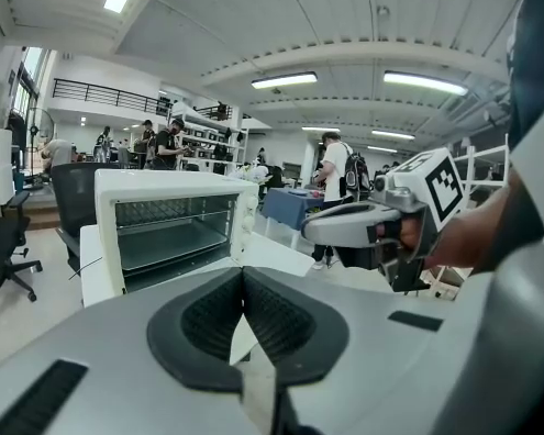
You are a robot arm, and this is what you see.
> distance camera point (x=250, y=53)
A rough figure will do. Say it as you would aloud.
Six feet
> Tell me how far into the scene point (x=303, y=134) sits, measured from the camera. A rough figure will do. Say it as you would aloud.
Fifteen feet
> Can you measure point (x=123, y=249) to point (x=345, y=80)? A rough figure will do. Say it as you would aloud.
Twelve feet
